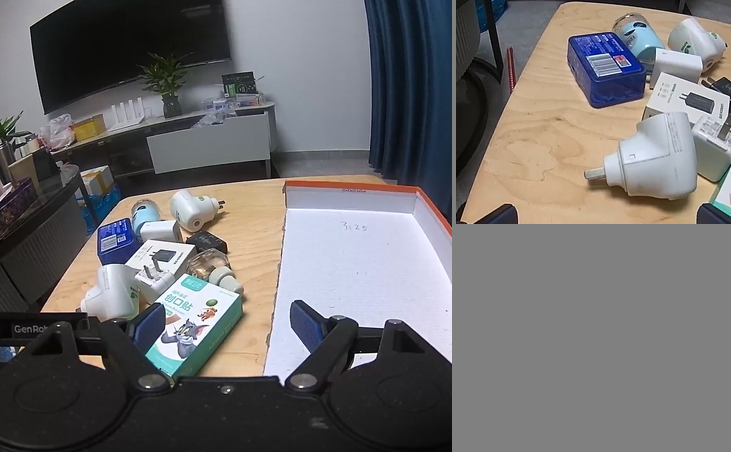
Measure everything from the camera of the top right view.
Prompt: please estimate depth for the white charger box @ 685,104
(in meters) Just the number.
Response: 0.220

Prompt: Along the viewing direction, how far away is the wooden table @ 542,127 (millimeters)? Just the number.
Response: 236

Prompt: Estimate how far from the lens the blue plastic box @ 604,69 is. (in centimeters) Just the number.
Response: 24.2

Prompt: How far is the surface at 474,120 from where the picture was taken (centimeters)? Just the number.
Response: 67.3

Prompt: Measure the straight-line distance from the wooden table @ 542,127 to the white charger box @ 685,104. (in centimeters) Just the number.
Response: 12.0

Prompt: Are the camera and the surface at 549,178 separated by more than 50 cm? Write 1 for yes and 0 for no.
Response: 0

